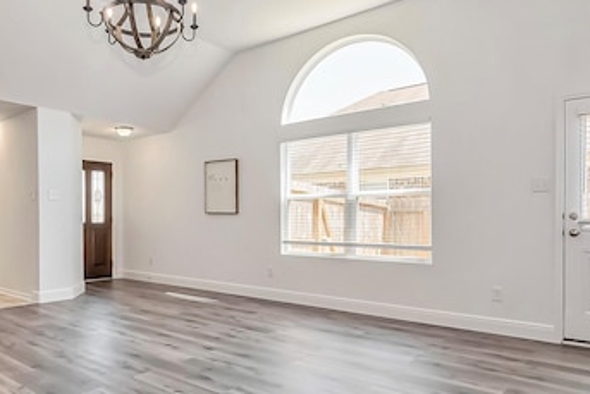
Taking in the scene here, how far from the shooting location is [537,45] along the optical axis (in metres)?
4.45

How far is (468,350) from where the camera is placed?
3.91 m

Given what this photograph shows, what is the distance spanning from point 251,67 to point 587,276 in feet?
14.0

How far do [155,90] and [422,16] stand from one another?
3388 mm

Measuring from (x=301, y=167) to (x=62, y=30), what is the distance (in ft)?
10.3

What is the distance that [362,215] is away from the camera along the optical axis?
17.7 feet

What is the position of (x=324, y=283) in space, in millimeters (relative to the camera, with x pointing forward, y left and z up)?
(5485, -291, -1028)

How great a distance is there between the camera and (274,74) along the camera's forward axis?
5964 millimetres

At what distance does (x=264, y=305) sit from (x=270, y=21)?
10.9 ft

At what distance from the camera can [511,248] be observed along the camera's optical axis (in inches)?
176

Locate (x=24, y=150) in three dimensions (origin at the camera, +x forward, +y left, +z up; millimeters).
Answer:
(5457, 3520, 608)

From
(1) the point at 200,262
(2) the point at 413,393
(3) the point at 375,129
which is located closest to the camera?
(2) the point at 413,393

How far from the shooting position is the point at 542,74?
4418 millimetres

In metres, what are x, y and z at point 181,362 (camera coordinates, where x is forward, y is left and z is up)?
(3.27, 0.87, -1.24)

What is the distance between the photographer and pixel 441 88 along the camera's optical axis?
15.9 ft

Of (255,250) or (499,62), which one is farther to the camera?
(255,250)

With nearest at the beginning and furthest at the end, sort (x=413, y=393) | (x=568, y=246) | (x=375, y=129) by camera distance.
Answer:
(x=413, y=393)
(x=568, y=246)
(x=375, y=129)

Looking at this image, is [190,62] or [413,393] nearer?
[413,393]

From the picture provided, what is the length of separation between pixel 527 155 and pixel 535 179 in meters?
0.22

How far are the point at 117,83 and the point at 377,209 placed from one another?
3.59m

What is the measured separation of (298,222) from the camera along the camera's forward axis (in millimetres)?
5835

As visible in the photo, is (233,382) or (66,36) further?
(66,36)

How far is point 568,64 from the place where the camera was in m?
4.32
